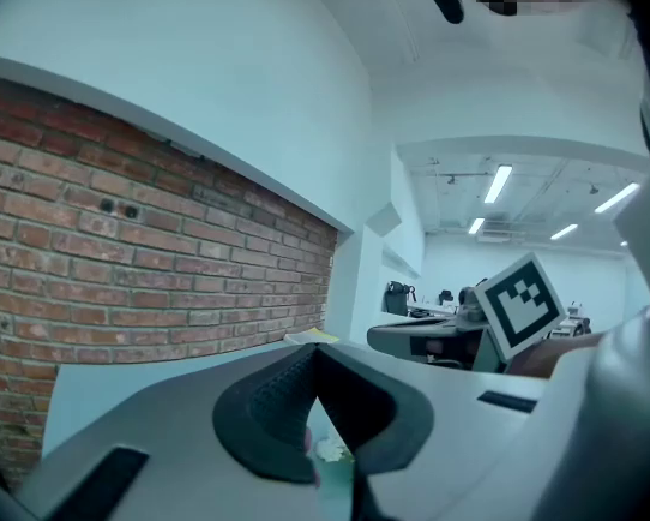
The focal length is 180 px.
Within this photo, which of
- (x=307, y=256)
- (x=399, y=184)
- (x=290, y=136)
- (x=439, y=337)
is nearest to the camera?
(x=439, y=337)

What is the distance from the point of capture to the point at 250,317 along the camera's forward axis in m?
0.70

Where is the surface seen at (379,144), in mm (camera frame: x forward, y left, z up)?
(1149, -403, 831)

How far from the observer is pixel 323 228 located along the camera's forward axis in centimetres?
109.4

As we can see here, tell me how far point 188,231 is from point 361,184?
105.7 centimetres

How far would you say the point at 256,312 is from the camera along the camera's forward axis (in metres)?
0.73

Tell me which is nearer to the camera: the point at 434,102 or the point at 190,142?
the point at 190,142

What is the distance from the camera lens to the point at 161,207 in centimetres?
39.9

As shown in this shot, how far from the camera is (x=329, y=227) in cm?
114.9

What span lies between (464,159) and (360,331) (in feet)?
9.58

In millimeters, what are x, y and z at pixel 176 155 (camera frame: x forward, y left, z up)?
(406, 453, 323)

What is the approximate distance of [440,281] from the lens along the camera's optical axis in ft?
16.33

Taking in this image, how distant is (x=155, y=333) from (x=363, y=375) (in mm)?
644

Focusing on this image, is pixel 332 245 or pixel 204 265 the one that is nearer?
pixel 204 265

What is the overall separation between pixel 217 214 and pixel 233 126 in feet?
0.96

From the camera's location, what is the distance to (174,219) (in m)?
0.44

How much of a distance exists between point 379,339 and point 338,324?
1.00 metres

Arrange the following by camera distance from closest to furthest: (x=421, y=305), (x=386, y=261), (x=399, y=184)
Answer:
(x=399, y=184) → (x=386, y=261) → (x=421, y=305)

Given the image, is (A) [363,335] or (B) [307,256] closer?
(B) [307,256]

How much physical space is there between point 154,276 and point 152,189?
25.6cm

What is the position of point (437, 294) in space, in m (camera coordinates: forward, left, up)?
(4.949, -3.341, -1.033)

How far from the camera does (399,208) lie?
124.6 cm

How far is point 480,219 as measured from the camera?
366.2 centimetres
